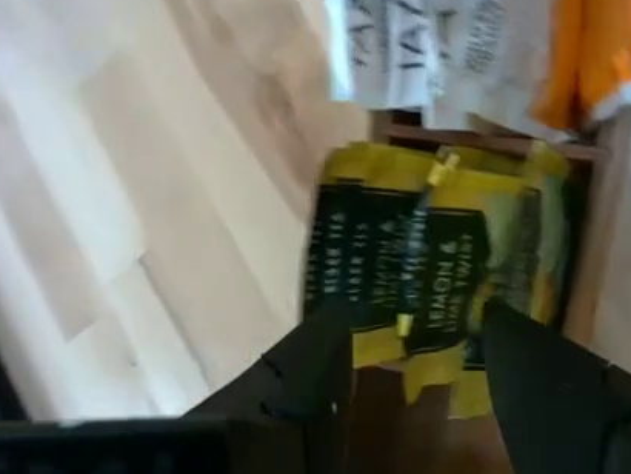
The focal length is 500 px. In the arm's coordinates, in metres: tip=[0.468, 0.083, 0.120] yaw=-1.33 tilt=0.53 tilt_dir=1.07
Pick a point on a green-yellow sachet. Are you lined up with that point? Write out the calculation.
Green-yellow sachet: at (436, 267)
Spot straight below the gripper: (451, 307)
Error right in the image: about -0.003 m
Error up in the image: about 0.010 m
Image right, in the arm's axes = (cos(yaw), sin(yaw)) = (cos(-1.33), sin(-1.33)) = (0.238, -0.971)
Image up, in the arm's axes = (-sin(yaw), cos(yaw)) = (0.971, 0.238)
Move = error right * image right + error up * image up = -0.003 * (0.238, -0.971) + 0.010 * (0.971, 0.238) = (0.009, 0.005) m
New position = tip + move = (0.468, 0.083) + (0.009, 0.005) = (0.477, 0.088) m
Length of the move = sqrt(0.009^2 + 0.005^2) = 0.010 m
Lined up (within 0.02 m)? 0.010 < 0.02, so yes
